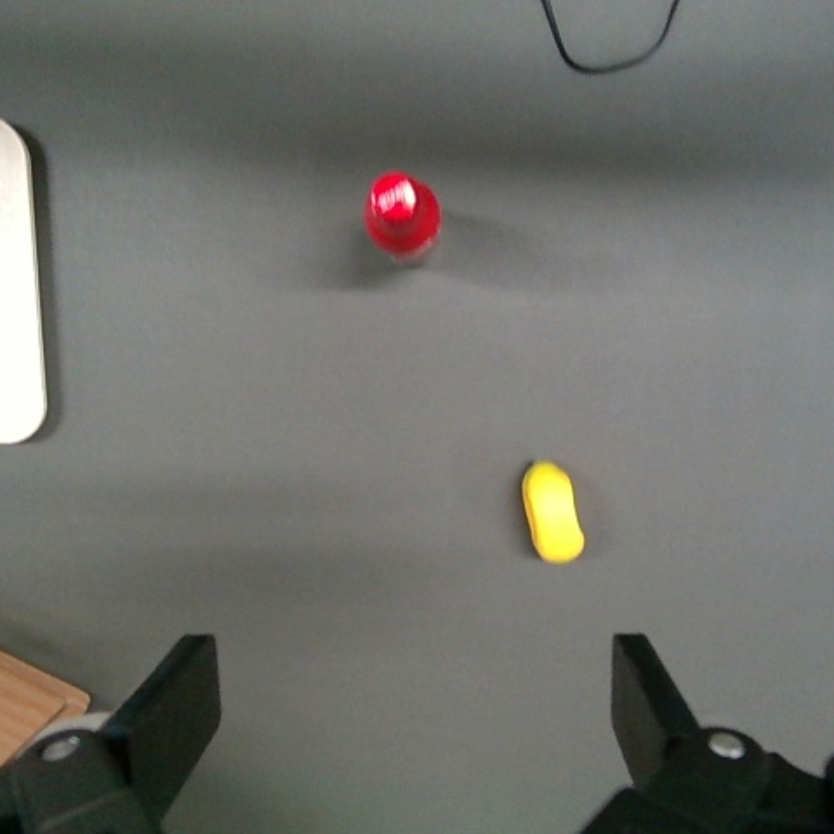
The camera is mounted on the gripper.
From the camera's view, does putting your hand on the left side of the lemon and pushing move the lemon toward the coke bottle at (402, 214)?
no

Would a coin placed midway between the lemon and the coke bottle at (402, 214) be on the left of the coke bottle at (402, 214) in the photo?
no

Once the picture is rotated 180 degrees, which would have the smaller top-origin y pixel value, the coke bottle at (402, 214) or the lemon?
the lemon

